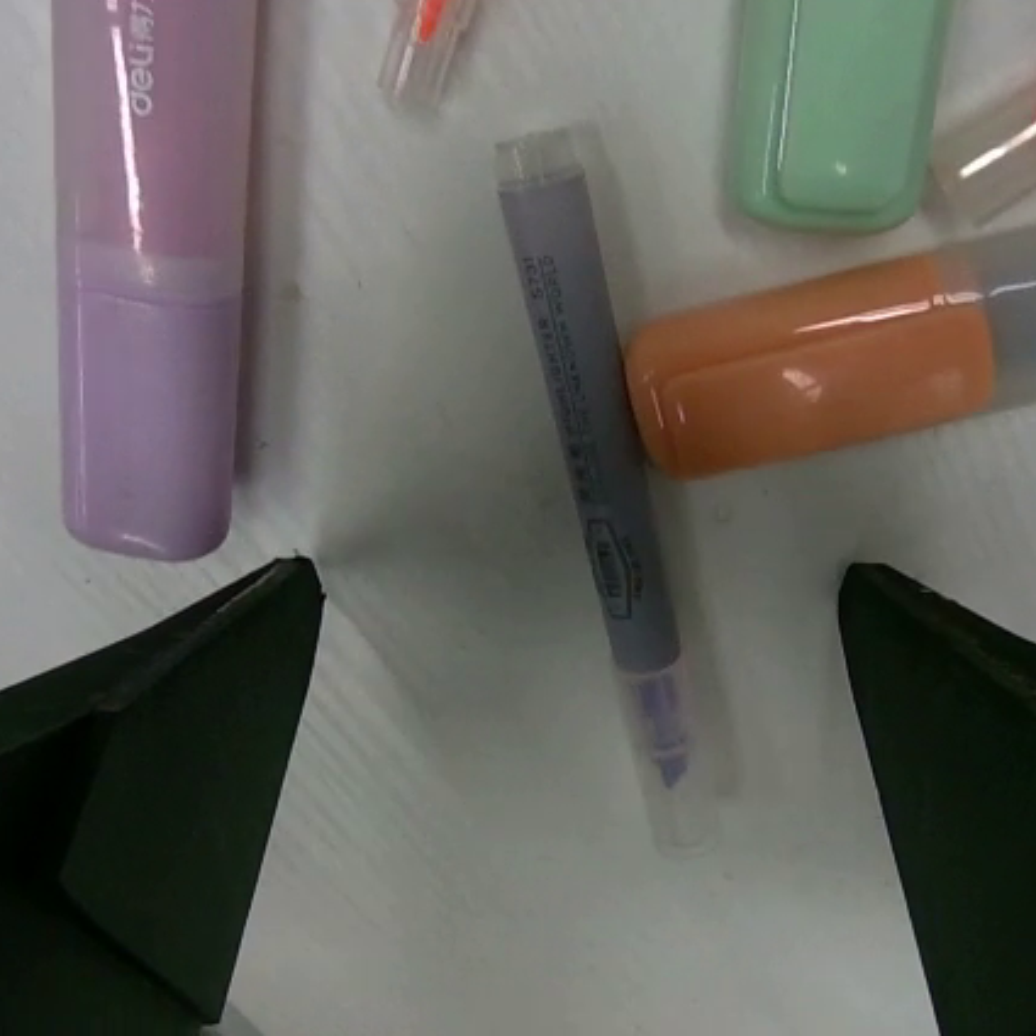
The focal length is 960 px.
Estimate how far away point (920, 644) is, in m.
0.114
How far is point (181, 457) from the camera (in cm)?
13.2
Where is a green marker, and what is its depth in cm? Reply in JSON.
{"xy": [849, 25], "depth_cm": 10.3}
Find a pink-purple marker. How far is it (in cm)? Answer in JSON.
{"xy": [159, 210], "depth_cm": 11.9}
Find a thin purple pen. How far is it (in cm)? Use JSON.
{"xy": [600, 486], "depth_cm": 13.5}
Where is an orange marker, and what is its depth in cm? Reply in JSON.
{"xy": [830, 369], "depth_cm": 12.0}
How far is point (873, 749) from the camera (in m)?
0.133
